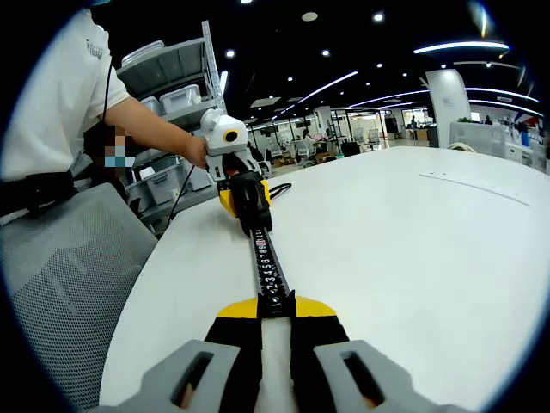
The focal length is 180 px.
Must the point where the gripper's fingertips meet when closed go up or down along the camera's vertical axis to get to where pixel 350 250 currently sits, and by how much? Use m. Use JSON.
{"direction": "up", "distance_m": 0.024}

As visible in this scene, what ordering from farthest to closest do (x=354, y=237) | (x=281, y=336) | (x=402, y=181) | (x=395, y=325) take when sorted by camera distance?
(x=402, y=181)
(x=354, y=237)
(x=281, y=336)
(x=395, y=325)

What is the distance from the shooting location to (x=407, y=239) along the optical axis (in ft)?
0.49

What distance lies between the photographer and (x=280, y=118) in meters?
5.42

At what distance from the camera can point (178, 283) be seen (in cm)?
18.0

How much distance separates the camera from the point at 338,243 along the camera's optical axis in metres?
0.18

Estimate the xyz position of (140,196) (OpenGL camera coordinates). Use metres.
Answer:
(-1.040, 0.123, -1.089)

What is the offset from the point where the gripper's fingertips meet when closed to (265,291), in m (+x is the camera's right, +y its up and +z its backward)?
(-0.013, 0.004, 0.000)

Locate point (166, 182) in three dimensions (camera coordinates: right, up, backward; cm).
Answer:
(-81.4, 21.9, -113.9)

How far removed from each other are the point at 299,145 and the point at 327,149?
84.0 centimetres

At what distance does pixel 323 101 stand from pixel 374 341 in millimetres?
6468

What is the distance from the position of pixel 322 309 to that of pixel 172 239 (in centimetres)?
33.9

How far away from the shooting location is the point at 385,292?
107 mm

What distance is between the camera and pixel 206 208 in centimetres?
48.9

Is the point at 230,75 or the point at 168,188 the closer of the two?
the point at 168,188

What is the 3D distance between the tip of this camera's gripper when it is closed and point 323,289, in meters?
0.03

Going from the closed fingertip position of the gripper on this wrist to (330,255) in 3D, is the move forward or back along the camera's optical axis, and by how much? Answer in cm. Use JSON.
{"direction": "forward", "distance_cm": 4.3}

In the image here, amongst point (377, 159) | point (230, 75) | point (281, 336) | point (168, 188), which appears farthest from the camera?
point (230, 75)

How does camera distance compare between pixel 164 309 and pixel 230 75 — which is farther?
pixel 230 75

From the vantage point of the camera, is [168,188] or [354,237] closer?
[354,237]

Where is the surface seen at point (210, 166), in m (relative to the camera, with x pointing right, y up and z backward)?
(-0.122, 0.083, -0.304)

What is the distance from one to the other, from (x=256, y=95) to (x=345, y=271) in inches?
217.21

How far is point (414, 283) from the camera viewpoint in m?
0.10

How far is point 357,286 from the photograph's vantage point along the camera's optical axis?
122 mm

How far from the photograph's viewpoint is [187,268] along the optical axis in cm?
20.6

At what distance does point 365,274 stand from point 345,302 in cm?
3.2

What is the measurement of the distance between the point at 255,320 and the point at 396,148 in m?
1.04
